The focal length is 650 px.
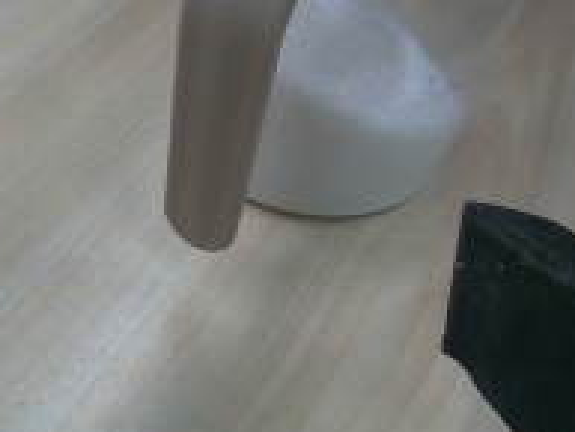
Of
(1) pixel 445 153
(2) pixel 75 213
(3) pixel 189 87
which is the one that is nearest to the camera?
(3) pixel 189 87

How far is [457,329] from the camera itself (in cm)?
10.1

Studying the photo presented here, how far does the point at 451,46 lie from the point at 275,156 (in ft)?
0.159

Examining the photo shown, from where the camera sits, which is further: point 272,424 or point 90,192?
point 90,192

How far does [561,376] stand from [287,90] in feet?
0.294

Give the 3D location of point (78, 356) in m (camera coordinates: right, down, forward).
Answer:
(-0.050, 0.034, 0.151)

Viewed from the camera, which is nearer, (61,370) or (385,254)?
(61,370)

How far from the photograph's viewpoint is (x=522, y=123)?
0.225m

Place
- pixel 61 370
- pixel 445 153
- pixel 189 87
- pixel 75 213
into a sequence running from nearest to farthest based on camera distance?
pixel 189 87 < pixel 61 370 < pixel 75 213 < pixel 445 153

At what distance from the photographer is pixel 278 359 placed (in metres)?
0.160

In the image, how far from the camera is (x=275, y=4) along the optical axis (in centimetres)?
10.4

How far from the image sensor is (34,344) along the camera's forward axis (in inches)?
5.91

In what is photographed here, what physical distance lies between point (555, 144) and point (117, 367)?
152mm

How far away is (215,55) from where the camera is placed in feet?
0.361

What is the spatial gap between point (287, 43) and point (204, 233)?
45mm

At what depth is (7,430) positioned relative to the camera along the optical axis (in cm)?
13.7

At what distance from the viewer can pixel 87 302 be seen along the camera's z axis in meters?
0.159

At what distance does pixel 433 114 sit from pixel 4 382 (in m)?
0.123

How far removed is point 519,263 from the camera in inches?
3.44

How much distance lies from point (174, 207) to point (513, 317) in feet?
0.245

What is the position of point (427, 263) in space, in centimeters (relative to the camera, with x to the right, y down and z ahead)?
(3.6, 1.3, 18.5)

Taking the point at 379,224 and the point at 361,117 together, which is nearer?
the point at 361,117

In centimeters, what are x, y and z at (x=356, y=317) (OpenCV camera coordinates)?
(1.6, 2.6, 17.1)
